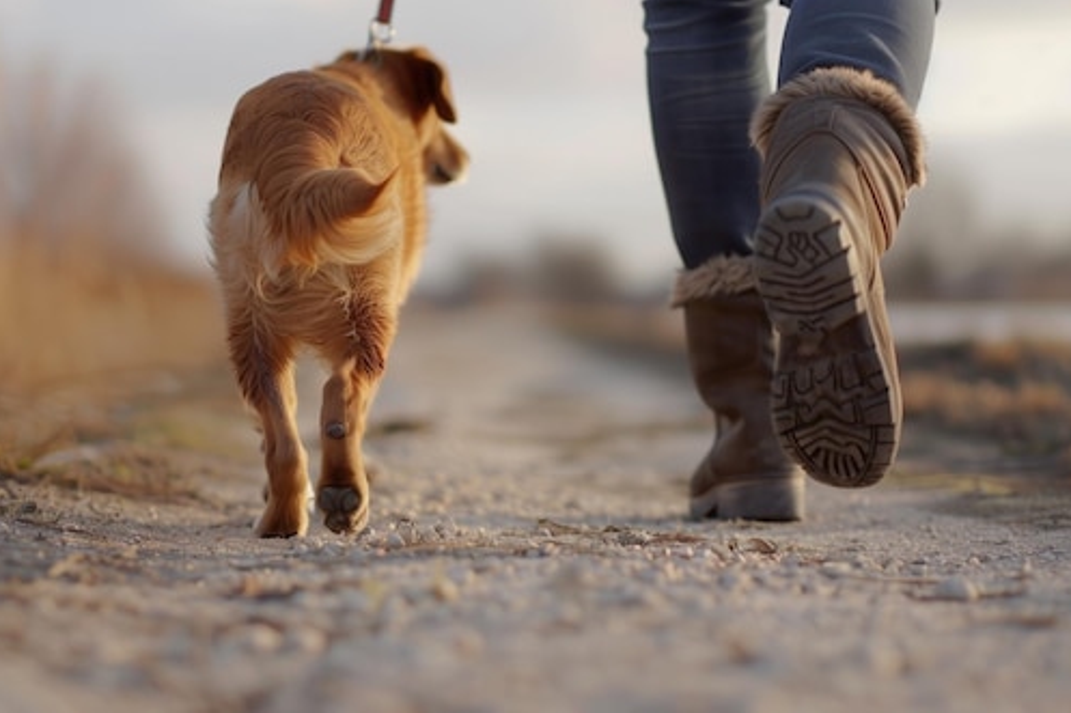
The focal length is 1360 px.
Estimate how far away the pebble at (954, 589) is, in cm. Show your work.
Edges: (933, 587), (980, 591)
Real size ≈ 5.9 cm
Size in the image = √((980 − 933)² + (591 − 587)²) = 47 px
Depth = focal length × real size / size in the image = 1360 × 5.9 / 47 = 170.7 cm
